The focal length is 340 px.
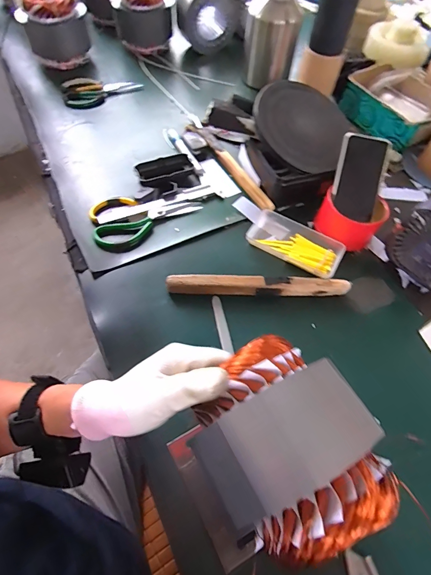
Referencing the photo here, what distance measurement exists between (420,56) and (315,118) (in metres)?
0.418

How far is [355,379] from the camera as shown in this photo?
468 millimetres

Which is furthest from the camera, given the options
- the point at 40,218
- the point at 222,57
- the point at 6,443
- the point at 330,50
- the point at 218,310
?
the point at 40,218

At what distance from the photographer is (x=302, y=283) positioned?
1.706 feet

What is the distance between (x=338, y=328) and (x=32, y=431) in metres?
0.416

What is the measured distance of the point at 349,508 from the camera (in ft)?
0.758

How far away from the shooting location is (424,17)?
0.912 meters

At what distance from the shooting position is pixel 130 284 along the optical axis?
1.735 feet

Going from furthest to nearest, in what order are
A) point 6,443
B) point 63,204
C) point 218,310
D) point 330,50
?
point 330,50 > point 63,204 > point 218,310 > point 6,443

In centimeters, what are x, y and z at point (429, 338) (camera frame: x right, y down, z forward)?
(31.1, 7.4, 48.7)

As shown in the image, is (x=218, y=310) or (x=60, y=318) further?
(x=60, y=318)

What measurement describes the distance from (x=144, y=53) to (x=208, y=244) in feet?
2.257

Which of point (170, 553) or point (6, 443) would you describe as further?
point (170, 553)

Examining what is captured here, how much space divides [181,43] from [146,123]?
359 mm

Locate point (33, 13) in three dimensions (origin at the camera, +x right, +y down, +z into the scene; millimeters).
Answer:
(-421, -634, 775)

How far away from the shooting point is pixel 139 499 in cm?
56.4

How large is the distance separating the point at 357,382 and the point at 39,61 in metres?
1.067

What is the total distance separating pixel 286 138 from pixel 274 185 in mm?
106

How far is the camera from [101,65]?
0.912 m

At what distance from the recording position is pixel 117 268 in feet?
1.779

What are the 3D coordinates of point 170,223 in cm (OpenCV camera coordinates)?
(-8.1, -11.5, 59.9)

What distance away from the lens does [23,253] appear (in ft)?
4.822

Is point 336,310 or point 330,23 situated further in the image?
point 330,23
